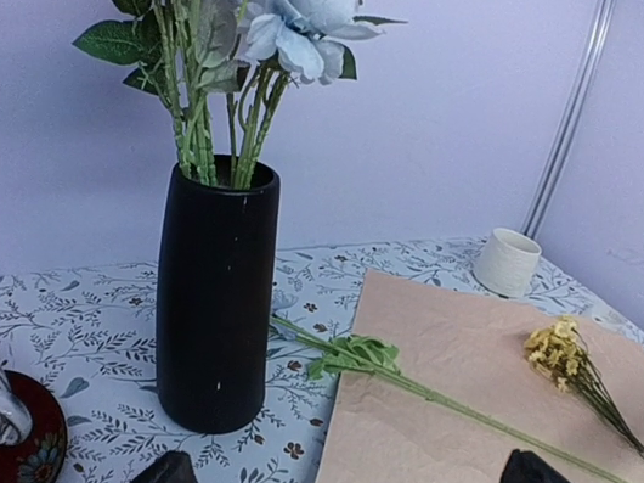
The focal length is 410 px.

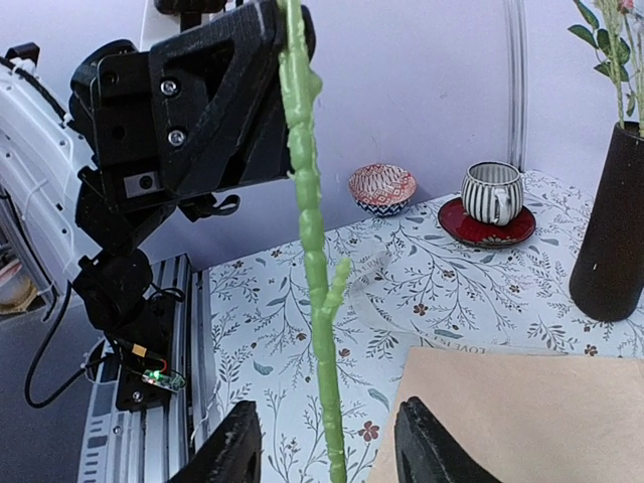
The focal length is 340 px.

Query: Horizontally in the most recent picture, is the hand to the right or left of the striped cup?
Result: left
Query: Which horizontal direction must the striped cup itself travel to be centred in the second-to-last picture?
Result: right
